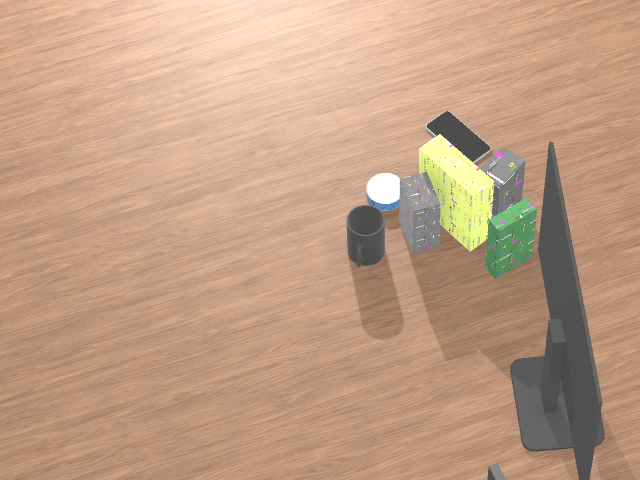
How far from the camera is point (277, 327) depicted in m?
4.343

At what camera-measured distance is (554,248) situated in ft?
13.210

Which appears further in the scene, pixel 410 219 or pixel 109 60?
pixel 109 60

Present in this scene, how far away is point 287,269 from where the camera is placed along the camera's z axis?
4.428 metres

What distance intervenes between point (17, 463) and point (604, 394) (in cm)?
121.6

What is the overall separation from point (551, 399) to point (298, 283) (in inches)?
24.48

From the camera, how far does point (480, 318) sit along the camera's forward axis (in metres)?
4.341

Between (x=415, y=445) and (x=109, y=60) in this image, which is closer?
(x=415, y=445)

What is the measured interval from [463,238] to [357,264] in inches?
9.71

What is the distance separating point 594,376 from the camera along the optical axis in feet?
12.034

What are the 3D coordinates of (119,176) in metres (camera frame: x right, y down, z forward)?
(-0.451, -0.143, 4.586)

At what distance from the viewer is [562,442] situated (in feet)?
13.620

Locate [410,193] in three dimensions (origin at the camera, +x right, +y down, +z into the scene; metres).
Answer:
(0.192, -0.099, 4.340)

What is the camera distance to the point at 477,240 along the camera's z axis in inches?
174.33

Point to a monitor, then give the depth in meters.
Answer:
(568, 362), 3.966 meters

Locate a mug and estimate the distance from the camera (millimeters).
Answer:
(365, 235), 4337 millimeters

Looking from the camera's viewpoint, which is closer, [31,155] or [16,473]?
[16,473]

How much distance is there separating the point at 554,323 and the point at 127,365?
3.022 feet

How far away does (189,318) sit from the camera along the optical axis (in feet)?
14.311
